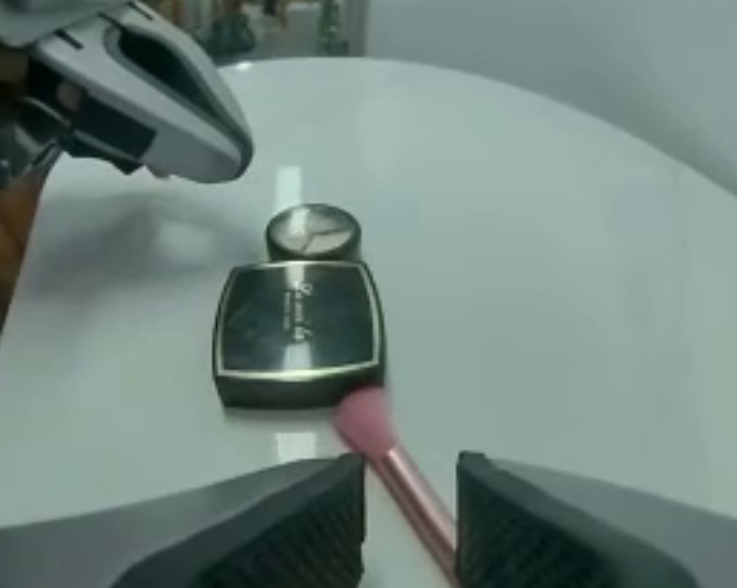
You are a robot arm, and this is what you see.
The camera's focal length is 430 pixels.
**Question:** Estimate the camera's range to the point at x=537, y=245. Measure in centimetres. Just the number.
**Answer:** 25

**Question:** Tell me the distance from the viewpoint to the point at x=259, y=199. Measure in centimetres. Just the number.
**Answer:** 27

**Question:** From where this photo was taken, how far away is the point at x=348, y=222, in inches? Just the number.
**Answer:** 9

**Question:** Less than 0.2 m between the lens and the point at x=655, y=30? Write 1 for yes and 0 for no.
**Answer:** 0

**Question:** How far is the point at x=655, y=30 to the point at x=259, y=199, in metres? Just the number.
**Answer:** 0.50

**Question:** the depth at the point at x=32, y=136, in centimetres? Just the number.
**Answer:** 18

